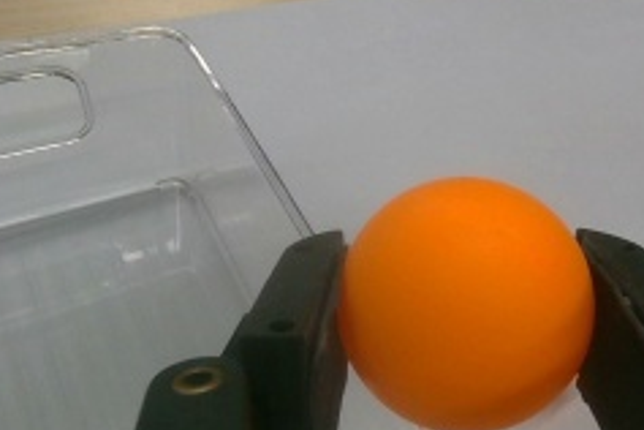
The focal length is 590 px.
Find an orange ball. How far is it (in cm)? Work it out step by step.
Position in the image: (468, 289)
Edges: (377, 216), (556, 395)
Span in the image = sqrt((556 - 377)**2 + (395 - 216)**2) = 253 px
Real span ~ 3.3 cm
Distance = focal length * real span / span in the image = 590 * 3.3 / 253 = 7.7 cm
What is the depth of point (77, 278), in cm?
22.4
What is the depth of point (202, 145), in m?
0.276
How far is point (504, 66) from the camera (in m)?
0.371
